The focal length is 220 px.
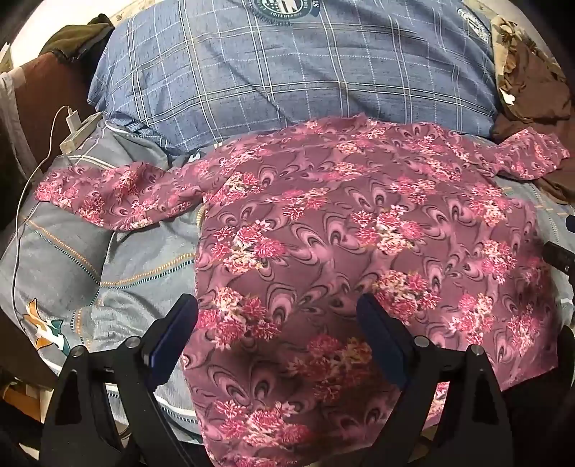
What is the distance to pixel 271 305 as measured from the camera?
164 millimetres

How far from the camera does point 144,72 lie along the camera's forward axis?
28.1cm

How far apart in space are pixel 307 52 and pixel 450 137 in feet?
0.94

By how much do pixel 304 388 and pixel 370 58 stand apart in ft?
1.60

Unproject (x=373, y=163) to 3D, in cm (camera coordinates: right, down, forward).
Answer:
(10.8, -8.9, 23.6)

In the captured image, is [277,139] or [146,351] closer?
[146,351]

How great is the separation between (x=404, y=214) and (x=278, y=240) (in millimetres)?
124

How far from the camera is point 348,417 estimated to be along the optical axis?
11.4cm

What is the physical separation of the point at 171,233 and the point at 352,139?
266mm

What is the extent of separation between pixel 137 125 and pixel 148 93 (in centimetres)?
7.7

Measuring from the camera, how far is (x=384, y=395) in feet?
0.38

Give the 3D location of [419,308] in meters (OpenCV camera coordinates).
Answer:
(0.107, 0.054, 0.142)

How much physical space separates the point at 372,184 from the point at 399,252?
80mm

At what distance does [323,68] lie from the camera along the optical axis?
0.31 metres

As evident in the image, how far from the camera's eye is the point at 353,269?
17.1 centimetres

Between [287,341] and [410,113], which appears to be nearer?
[287,341]

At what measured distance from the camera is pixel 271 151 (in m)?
0.27

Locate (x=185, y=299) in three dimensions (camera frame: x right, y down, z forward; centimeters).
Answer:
(-4.8, 3.0, 9.9)

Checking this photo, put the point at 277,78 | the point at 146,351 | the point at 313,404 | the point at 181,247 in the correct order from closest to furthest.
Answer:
1. the point at 146,351
2. the point at 313,404
3. the point at 181,247
4. the point at 277,78

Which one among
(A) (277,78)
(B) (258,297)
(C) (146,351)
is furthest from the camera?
(A) (277,78)

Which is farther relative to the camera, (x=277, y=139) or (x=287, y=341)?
(x=277, y=139)

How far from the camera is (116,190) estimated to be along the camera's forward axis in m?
0.28

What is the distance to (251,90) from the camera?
347 millimetres
